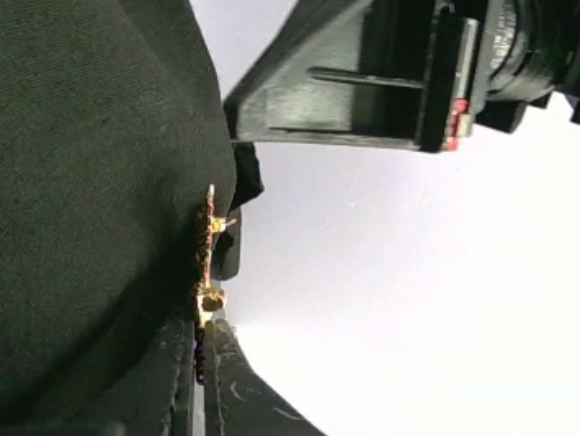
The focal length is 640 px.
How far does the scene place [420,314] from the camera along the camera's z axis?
0.723m

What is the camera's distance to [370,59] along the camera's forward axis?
24.2cm

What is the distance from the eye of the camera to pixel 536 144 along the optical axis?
2.083ft

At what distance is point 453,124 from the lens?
9.96 inches

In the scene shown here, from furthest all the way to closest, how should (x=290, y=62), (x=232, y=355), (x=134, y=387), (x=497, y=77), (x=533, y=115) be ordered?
(x=533, y=115), (x=497, y=77), (x=290, y=62), (x=232, y=355), (x=134, y=387)

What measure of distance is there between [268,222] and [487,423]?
388 millimetres

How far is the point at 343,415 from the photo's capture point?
79.2 cm

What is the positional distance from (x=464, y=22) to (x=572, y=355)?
0.616m

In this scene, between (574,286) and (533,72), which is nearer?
(533,72)

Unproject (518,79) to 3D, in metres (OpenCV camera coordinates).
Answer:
(0.095, -0.058, 0.285)

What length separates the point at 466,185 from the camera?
2.140ft

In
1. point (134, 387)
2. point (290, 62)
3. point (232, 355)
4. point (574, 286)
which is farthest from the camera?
point (574, 286)

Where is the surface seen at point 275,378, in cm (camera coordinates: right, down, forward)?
(-1.9, 19.3, 76.2)

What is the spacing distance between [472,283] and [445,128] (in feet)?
1.606

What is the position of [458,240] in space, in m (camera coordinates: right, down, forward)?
(0.171, 0.024, 0.681)

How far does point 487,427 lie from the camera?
31.67 inches

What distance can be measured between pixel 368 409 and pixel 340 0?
645 millimetres

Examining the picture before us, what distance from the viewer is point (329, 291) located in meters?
0.706

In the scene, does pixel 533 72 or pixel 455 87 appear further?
pixel 533 72

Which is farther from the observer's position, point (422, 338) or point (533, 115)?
point (422, 338)

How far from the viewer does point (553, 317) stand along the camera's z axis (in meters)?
0.728

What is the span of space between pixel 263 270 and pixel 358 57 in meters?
0.467

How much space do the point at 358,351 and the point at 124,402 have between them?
2.226ft
